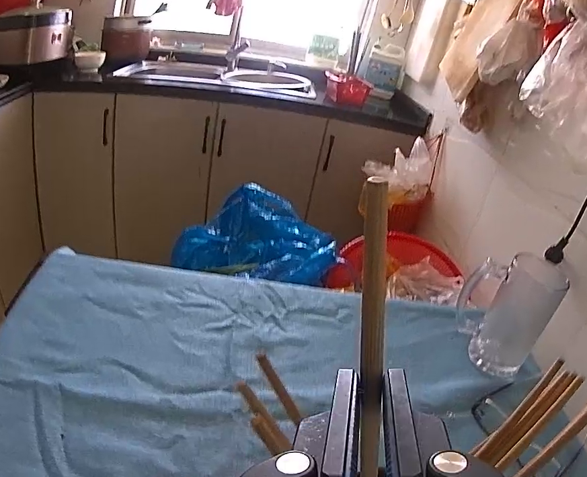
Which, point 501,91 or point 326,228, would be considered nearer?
point 501,91

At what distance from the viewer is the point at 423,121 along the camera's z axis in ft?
4.490

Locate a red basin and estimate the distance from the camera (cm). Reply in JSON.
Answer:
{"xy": [409, 256], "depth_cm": 97.0}

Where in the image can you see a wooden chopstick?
[374,264]

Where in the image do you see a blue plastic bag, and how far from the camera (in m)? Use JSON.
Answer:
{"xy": [254, 236], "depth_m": 0.896}

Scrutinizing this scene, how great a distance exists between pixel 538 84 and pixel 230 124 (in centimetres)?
99.4

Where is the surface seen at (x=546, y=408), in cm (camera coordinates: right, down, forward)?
(14.3, 9.7, 19.1)

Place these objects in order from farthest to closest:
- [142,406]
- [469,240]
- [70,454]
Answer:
1. [469,240]
2. [142,406]
3. [70,454]

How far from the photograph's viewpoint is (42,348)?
1.265ft

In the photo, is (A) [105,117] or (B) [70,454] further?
(A) [105,117]

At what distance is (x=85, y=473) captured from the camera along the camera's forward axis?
0.924 ft

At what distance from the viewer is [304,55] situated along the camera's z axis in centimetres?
177.5

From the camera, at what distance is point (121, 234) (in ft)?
4.970

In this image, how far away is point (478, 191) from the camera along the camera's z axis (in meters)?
0.968

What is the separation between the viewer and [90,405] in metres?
0.343

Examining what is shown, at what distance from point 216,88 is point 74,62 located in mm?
650

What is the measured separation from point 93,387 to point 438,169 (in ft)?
3.695

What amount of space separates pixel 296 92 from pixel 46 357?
123.1 cm

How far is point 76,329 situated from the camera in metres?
0.422

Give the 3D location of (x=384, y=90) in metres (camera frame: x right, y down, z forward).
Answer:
(0.365, -0.639, 1.661)
